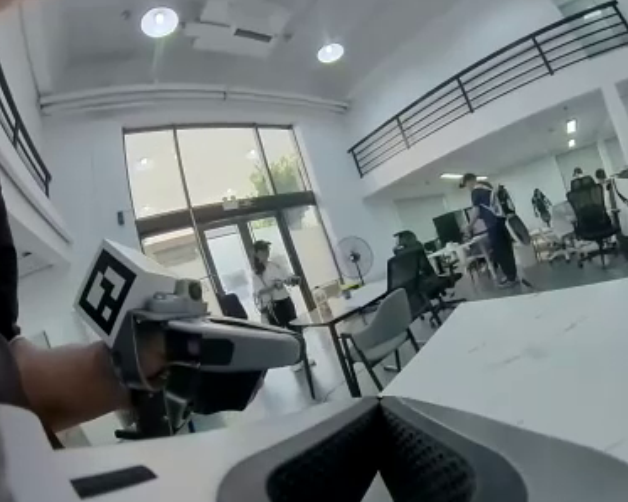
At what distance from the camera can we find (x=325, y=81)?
549.8 cm

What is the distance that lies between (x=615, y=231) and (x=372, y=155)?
5.125 metres

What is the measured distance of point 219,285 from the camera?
4427mm

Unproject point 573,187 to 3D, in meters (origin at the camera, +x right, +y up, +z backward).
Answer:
(3.298, 0.965, -2.217)

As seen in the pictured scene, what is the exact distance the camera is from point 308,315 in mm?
1996

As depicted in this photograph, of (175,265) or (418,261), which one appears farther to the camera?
(175,265)

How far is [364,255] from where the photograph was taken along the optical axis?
4.717 metres

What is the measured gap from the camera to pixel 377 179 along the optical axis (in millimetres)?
5855

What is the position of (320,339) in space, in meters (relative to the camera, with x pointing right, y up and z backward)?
(0.066, -1.332, -3.753)

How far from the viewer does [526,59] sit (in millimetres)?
2709

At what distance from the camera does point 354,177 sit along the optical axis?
6.323 meters

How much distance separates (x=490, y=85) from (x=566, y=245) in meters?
3.052

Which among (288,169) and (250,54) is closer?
(250,54)

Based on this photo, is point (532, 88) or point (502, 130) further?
point (502, 130)

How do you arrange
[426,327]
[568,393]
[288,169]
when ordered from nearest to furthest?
[568,393], [426,327], [288,169]

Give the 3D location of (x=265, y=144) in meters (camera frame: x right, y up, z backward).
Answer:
(-1.119, 2.316, -5.572)

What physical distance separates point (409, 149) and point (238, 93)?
360.2cm

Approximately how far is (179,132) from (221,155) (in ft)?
3.024

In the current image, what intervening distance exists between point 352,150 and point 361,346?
582.3 centimetres

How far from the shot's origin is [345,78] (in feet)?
17.961

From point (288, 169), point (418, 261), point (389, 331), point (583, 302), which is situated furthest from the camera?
point (288, 169)

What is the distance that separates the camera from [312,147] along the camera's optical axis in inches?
231.40

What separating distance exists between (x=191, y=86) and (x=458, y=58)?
481.0cm
